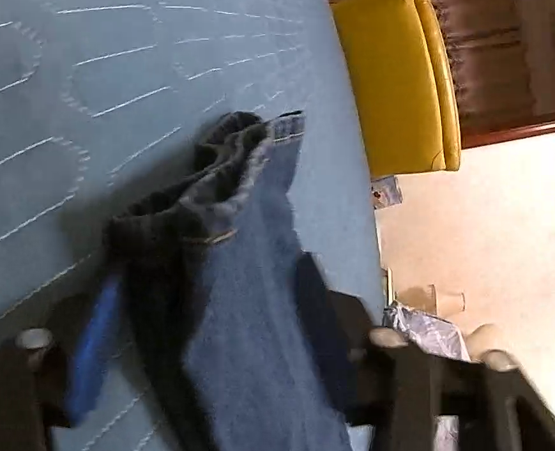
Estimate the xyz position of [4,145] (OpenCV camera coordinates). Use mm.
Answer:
(-88, -24, 105)

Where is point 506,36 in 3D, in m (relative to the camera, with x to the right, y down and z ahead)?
(1.802, -1.313, 2.371)

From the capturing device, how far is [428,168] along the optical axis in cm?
166.6

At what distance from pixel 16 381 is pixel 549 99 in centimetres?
338.4

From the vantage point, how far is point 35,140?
0.386ft

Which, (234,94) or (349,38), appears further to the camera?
(349,38)

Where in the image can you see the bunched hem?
(234, 161)

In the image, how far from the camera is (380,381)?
0.076 meters

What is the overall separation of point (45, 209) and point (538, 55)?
3.322m

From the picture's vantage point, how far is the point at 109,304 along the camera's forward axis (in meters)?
0.095

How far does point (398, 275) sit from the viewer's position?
2.546 meters

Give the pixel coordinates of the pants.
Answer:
(246, 289)

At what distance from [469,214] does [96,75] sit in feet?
8.325

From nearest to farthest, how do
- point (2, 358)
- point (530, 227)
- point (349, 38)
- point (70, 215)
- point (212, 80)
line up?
point (2, 358) < point (70, 215) < point (212, 80) < point (349, 38) < point (530, 227)

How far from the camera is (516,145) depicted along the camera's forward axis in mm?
2114

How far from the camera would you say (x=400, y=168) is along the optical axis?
1733 mm

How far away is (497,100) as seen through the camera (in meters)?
2.544

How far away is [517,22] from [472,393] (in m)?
3.257
